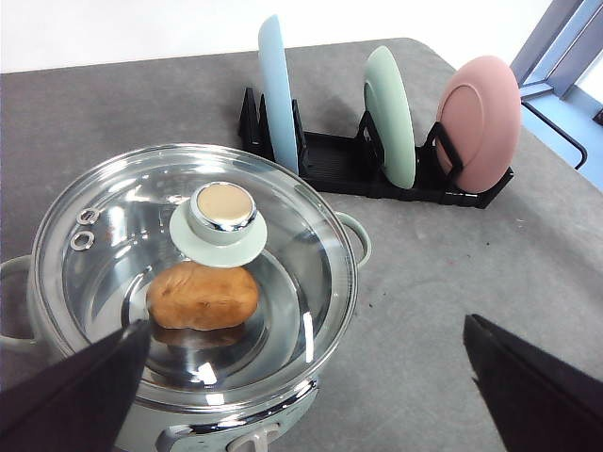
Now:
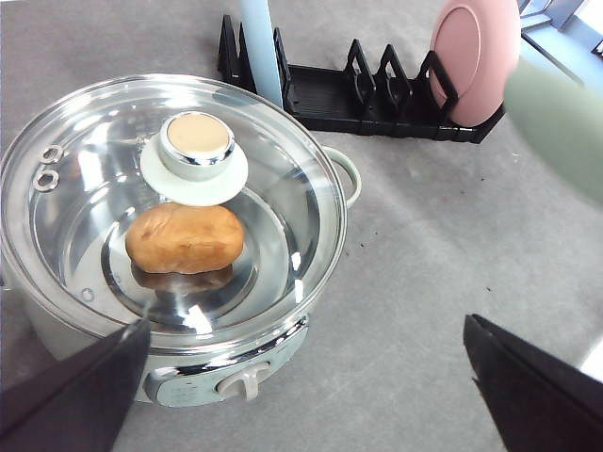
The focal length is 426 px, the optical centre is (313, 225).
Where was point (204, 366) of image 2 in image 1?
[216, 426]
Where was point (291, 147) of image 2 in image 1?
[307, 213]
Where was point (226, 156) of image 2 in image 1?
[248, 223]
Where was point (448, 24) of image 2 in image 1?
[452, 100]
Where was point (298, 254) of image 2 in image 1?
[309, 314]
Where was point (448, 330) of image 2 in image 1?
[456, 396]
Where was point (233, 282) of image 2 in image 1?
[244, 340]
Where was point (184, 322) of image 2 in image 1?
[196, 379]
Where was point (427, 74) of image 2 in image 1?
[433, 143]
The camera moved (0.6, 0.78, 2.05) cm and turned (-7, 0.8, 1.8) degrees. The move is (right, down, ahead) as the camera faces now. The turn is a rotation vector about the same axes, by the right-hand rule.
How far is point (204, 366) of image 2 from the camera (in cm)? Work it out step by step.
Same point in image 1: (216, 426)
Lens distortion: small
With the camera's turn undone = (216, 426) rotated by (7, -0.8, -1.8) degrees = (220, 369)
Shift in x = 220 - 204 = 16 px
Pixels from centre = 220 - 313 = -93 px
Depth = (focal length · move right - pixels from centre · move ahead) / shift = (426 · 0.6 - (-93) · 2.05) / 16 = (255.6 - (-190.65)) / 16 = 446.25 / 16 = 27.9 cm
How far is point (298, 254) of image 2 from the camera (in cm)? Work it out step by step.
Same point in image 1: (309, 314)
Lens distortion: small
With the camera's turn undone = (309, 314) rotated by (7, -0.8, -1.8) degrees = (305, 261)
Shift in x = 305 - 298 = 7 px, too small to triangulate
Depth by eye ≈ 38.8 cm
